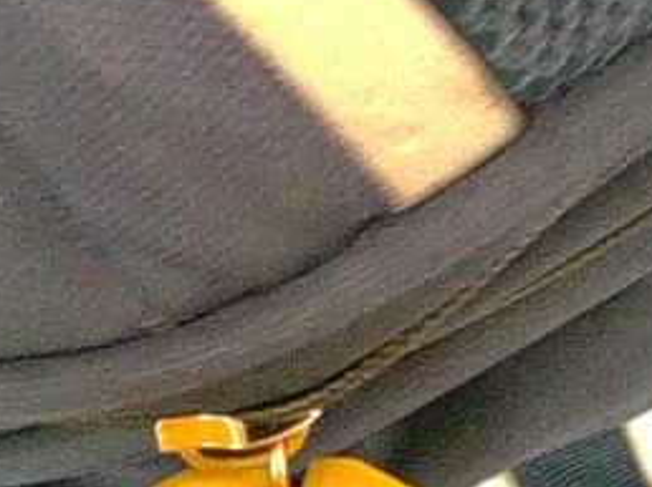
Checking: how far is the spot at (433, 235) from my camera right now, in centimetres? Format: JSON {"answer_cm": 7.7}
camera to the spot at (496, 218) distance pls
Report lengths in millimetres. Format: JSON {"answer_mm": 76}
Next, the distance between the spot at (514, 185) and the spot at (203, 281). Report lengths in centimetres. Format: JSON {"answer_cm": 2.6}
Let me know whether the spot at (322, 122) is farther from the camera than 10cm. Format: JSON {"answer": false}
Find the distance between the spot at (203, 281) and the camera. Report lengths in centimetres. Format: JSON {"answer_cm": 8.3}
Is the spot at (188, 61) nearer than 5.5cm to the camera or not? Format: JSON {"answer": false}
